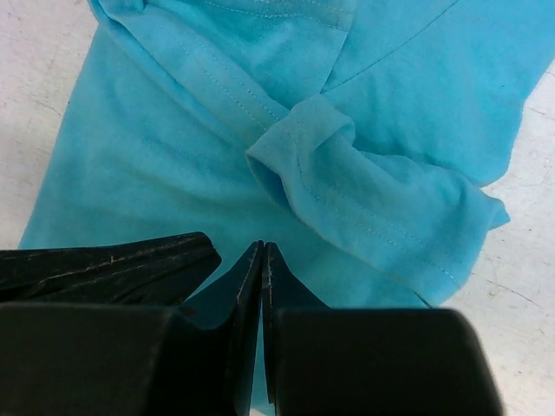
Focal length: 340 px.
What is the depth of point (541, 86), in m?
0.151
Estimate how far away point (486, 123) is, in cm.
14.2
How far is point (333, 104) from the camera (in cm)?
14.3
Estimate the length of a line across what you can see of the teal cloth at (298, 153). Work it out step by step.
Real size ≈ 21.2 cm
Edges: (53, 153), (509, 153)
Size in the image = 509 - 53 = 456 px
